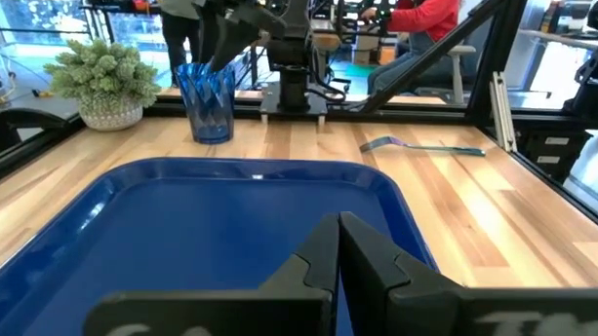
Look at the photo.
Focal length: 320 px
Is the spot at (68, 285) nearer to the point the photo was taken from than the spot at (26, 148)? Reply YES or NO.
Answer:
YES.
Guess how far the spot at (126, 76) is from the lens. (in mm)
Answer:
486 mm from the camera.
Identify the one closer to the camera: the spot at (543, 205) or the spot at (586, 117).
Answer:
That would be the spot at (543, 205).
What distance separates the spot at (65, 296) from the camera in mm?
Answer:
Maybe 253 mm.
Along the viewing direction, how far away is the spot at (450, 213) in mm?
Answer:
Maybe 364 mm.
